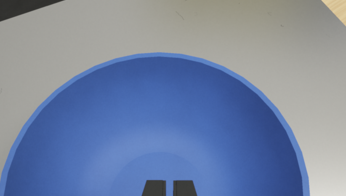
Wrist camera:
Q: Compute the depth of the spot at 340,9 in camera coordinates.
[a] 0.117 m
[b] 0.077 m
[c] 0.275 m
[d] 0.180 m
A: [c] 0.275 m
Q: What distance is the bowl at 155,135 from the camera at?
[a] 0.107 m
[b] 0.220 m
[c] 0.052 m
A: [b] 0.220 m
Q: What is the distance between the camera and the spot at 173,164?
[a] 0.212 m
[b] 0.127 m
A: [a] 0.212 m
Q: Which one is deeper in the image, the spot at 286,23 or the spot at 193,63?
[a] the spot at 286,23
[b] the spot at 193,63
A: [a] the spot at 286,23
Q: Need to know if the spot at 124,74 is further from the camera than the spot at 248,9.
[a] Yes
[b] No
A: [b] No
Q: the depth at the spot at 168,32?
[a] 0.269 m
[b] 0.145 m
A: [a] 0.269 m
